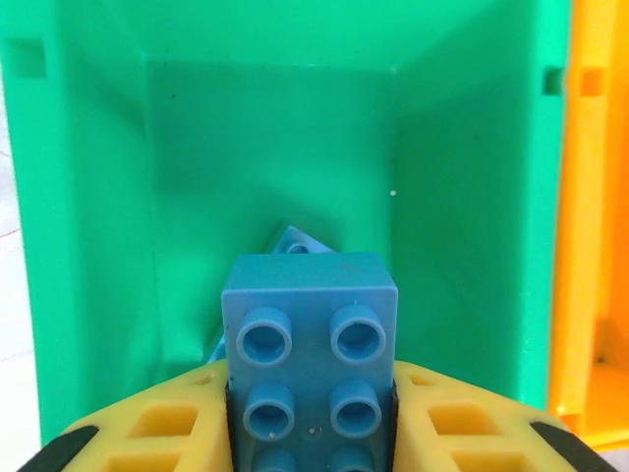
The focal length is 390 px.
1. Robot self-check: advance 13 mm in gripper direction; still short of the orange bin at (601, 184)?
Yes.
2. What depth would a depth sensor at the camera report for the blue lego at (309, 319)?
68 mm.
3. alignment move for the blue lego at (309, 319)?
1 mm left / 29 mm up.
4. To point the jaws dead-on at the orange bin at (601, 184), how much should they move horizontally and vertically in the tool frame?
74 mm right / 42 mm up.
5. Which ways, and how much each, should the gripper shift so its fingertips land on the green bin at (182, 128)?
49 mm left / 45 mm up / 82 mm forward.
